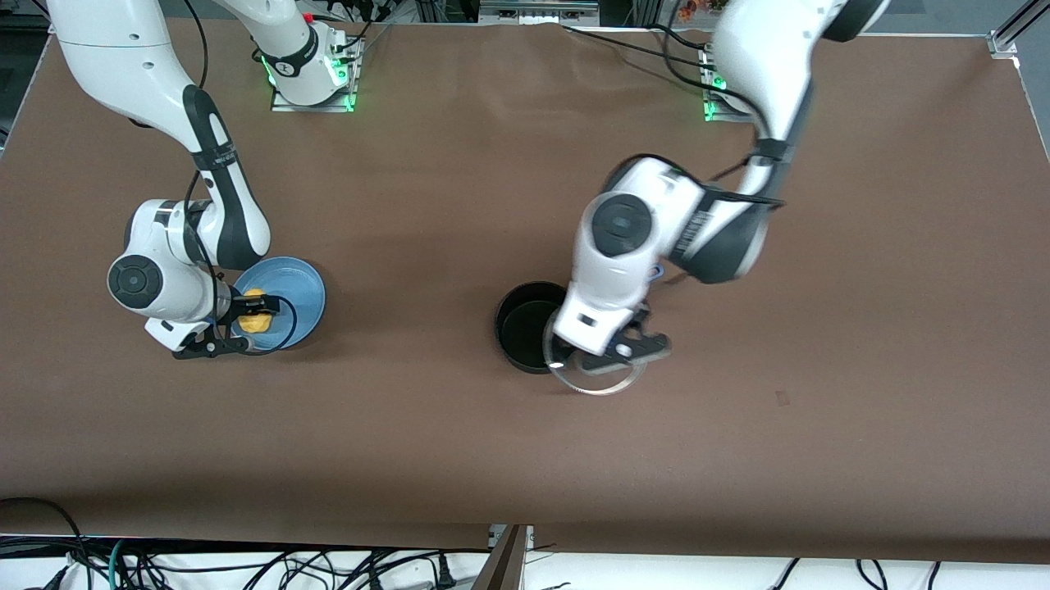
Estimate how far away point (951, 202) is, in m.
1.184
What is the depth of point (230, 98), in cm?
126.7
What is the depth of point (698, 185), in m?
0.585
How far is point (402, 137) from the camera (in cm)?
122.8
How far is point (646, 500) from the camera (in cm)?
98.0
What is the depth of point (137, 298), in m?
0.701
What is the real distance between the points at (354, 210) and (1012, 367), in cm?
138.8
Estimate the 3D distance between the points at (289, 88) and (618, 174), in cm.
94.5
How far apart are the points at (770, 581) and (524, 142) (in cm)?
99.7
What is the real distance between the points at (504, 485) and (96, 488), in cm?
75.6
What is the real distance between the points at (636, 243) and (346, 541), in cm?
78.1
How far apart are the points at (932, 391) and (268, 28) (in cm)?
148.8
